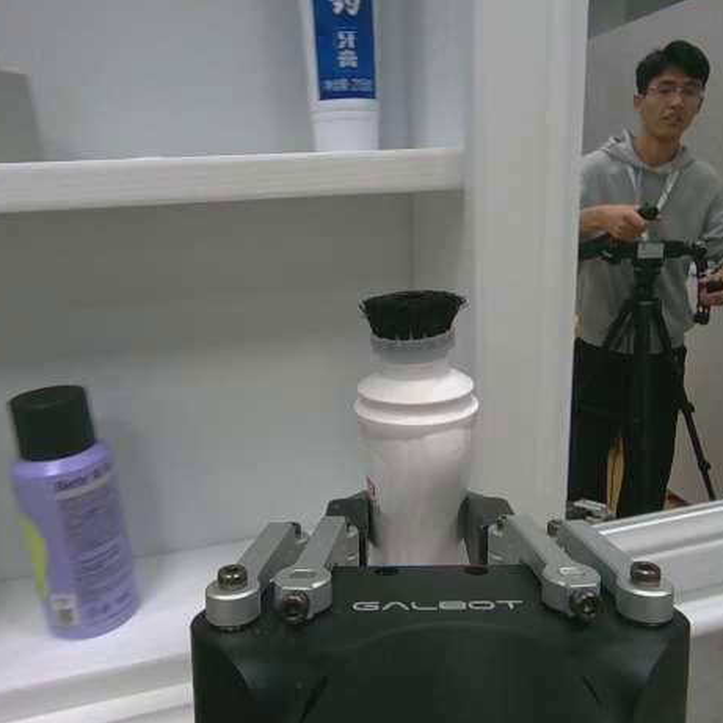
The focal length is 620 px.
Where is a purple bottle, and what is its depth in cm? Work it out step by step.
Position in the image: (72, 512)
Endpoints: (40, 388), (102, 634)
Size in the image = √((102 − 40)² + (634 − 388)²) = 254 px
True size ≈ 12.6 cm
Depth = focal length × true size / size in the image = 620 × 12.6 / 254 = 30.8 cm
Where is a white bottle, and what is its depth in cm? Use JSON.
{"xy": [414, 435], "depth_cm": 19.0}
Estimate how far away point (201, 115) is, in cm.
31.1
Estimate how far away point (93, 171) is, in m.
0.227
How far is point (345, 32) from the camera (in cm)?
27.7
